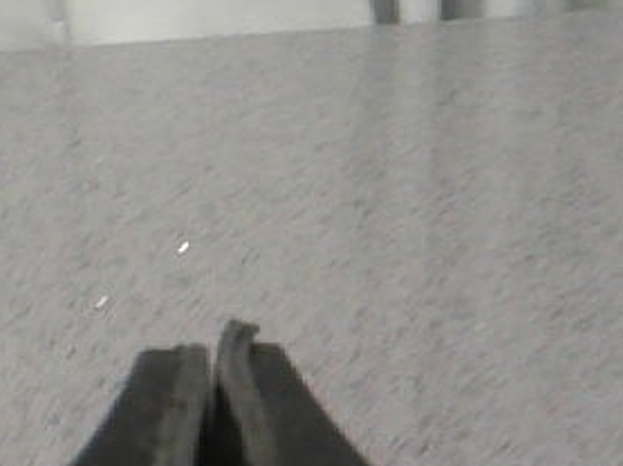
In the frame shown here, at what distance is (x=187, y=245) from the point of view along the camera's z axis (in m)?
0.45

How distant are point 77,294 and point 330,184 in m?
0.14

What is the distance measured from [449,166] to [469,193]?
29 millimetres

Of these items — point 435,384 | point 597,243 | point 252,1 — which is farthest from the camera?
point 252,1

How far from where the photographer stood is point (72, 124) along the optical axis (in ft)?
1.87

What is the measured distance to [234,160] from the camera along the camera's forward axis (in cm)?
52.7

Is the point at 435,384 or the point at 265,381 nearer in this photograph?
the point at 265,381

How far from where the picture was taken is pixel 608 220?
46.4 centimetres

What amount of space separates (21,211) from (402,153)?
0.592 feet

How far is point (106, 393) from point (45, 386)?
0.02 meters

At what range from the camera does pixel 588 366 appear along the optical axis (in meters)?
0.38

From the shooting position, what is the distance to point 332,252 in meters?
0.44

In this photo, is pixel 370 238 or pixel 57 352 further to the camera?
pixel 370 238

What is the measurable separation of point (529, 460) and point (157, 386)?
243 millimetres

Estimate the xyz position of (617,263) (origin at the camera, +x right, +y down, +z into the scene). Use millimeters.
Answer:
(115, 11, 433)

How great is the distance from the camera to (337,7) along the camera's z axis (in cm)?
69.6

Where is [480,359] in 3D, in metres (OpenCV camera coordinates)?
(0.056, 0.042, 0.378)

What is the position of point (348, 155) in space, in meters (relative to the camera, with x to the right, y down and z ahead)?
(0.018, -0.037, 0.526)

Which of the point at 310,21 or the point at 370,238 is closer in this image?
the point at 370,238

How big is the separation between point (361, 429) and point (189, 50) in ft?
1.24

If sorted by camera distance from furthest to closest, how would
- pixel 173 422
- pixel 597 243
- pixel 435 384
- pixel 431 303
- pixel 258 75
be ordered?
1. pixel 258 75
2. pixel 597 243
3. pixel 431 303
4. pixel 435 384
5. pixel 173 422

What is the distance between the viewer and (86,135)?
0.56m

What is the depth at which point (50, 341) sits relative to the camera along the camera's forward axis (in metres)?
0.39
